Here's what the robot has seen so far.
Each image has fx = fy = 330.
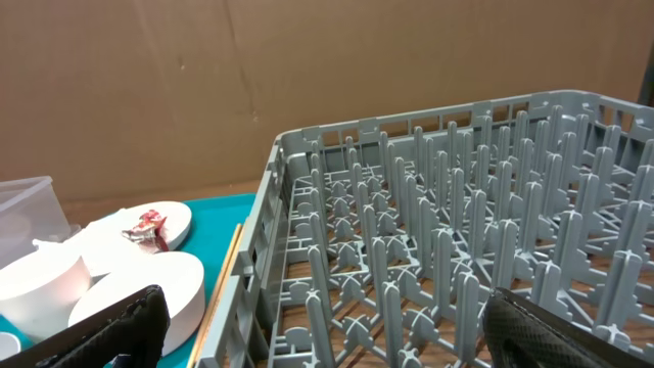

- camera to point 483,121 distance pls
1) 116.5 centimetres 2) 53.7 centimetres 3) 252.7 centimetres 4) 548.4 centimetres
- 2
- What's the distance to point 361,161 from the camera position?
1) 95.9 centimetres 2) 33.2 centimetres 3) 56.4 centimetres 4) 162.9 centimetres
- 3
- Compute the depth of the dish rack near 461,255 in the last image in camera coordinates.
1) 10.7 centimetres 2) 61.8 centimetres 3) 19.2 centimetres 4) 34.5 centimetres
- 4
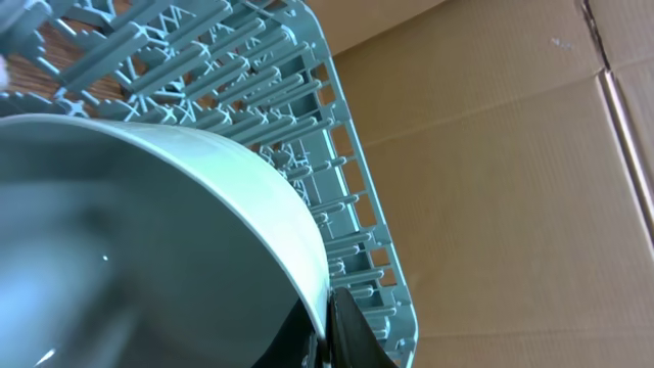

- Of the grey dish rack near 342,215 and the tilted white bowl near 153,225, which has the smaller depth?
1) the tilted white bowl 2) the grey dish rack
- 1
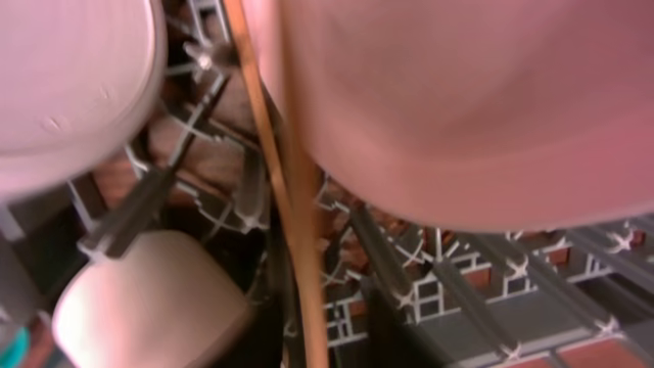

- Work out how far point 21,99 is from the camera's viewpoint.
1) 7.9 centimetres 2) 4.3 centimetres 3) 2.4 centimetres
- 1
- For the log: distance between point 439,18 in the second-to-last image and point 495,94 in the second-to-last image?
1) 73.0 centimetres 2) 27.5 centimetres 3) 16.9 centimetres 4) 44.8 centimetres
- 3
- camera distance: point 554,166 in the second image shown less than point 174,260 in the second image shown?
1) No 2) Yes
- 1
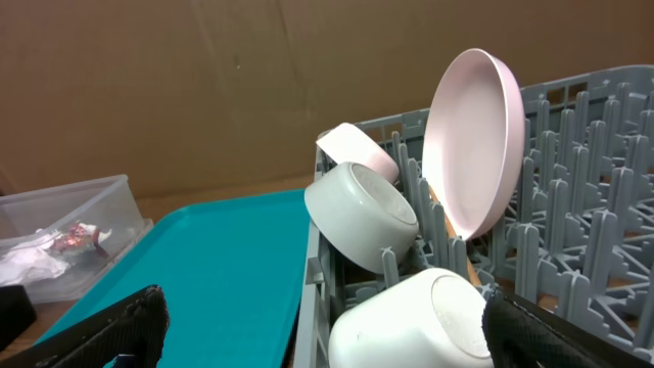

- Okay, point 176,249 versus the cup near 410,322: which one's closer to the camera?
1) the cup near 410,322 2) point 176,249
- 1
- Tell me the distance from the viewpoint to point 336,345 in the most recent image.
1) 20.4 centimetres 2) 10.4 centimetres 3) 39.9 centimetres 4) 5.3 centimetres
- 1
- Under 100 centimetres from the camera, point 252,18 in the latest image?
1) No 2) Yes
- 2
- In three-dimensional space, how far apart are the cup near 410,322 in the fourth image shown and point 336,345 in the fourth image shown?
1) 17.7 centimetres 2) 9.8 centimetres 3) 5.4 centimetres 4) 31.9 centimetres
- 3
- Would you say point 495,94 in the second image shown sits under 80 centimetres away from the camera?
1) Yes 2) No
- 1
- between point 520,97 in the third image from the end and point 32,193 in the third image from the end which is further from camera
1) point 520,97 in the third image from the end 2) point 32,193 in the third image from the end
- 1
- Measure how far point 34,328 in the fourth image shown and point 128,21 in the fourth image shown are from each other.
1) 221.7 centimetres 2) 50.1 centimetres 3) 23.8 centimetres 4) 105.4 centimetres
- 2
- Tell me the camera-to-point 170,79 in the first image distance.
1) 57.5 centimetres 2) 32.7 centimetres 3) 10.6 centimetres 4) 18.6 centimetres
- 1
